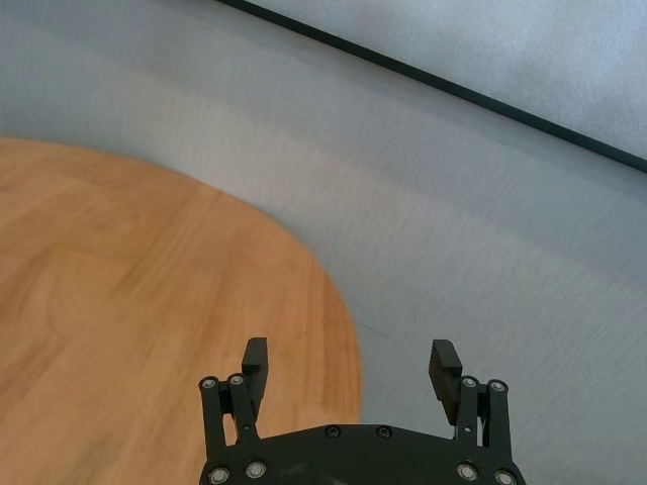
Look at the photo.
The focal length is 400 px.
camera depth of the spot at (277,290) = 43.0 cm
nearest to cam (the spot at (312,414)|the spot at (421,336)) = The spot at (312,414)
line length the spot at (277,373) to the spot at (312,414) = 4.6 cm
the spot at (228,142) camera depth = 56.4 cm
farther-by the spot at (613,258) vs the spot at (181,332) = 15.2 cm
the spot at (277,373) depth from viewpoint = 33.3 cm
